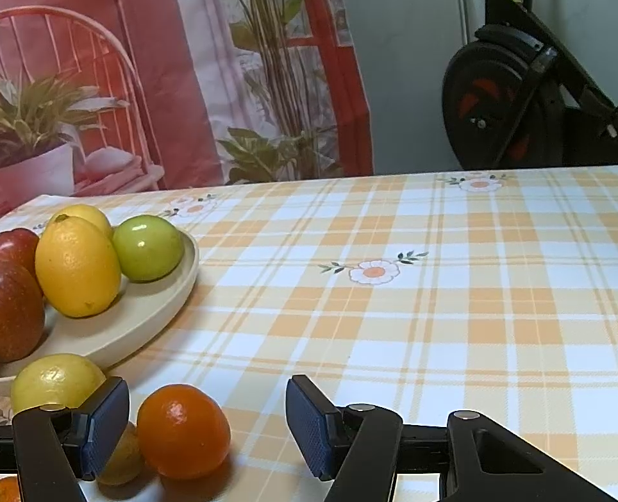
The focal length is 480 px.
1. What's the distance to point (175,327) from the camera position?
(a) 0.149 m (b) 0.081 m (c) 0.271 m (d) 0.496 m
(c) 0.271 m
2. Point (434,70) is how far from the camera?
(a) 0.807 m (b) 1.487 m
(b) 1.487 m
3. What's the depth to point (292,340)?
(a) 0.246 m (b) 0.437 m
(a) 0.246 m
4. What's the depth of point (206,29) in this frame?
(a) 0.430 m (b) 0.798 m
(b) 0.798 m
